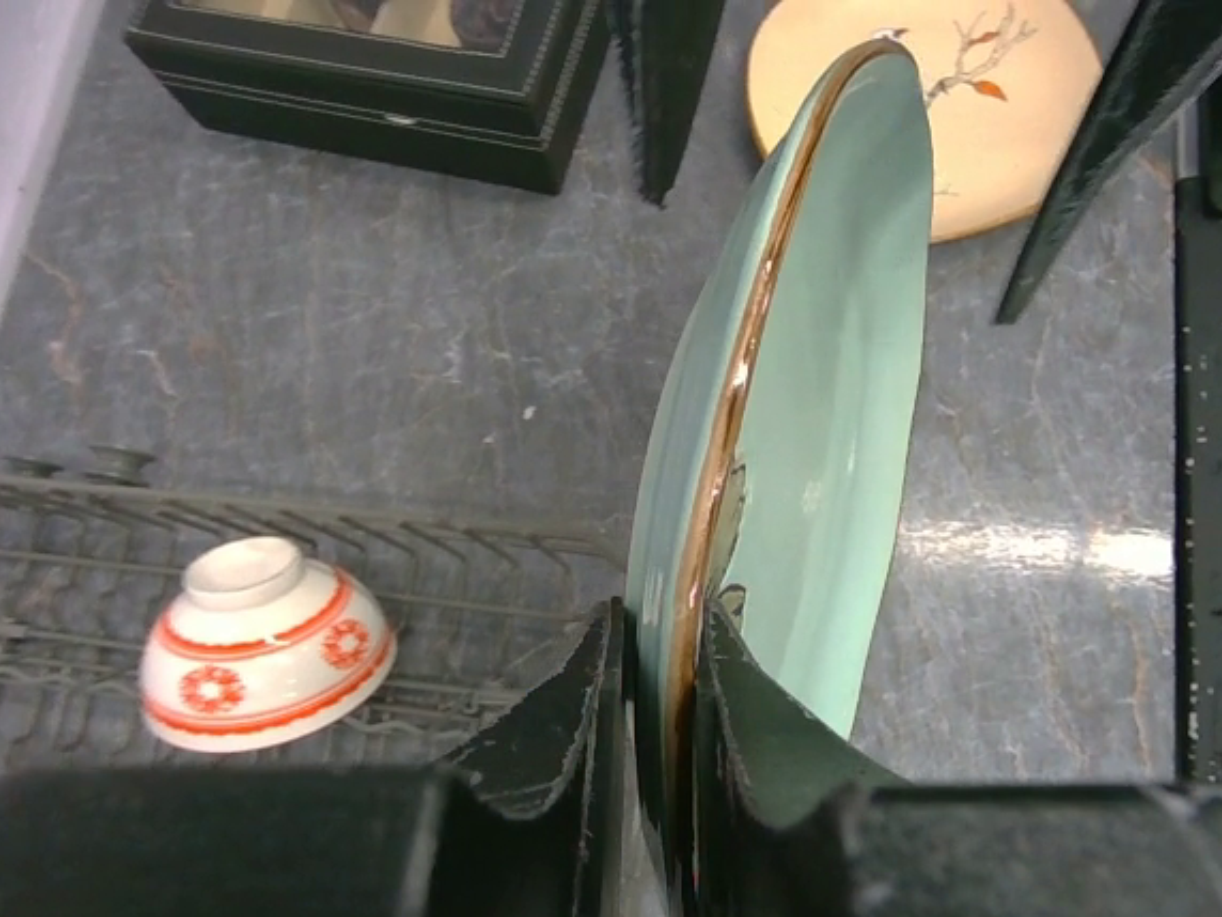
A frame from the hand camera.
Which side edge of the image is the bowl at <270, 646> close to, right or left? Left.
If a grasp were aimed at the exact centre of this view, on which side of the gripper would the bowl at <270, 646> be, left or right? Left.
